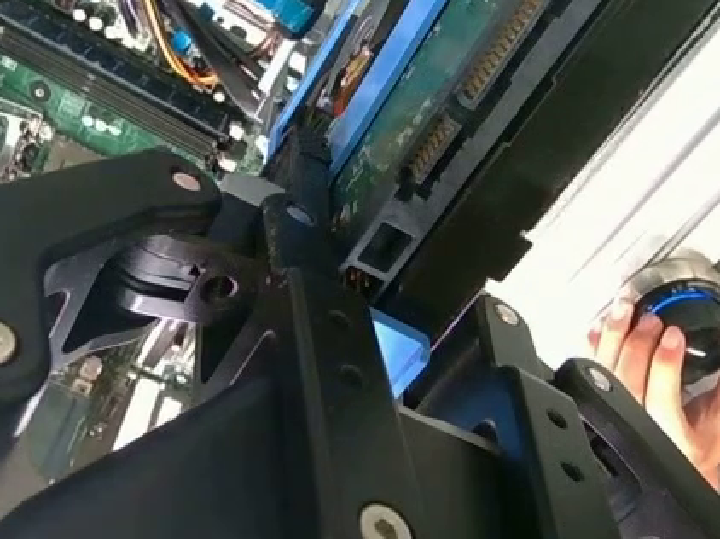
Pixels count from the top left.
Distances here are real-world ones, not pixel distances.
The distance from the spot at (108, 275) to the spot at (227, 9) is 240 mm.
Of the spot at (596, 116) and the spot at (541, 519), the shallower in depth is the spot at (541, 519).
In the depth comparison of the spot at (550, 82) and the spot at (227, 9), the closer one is the spot at (550, 82).
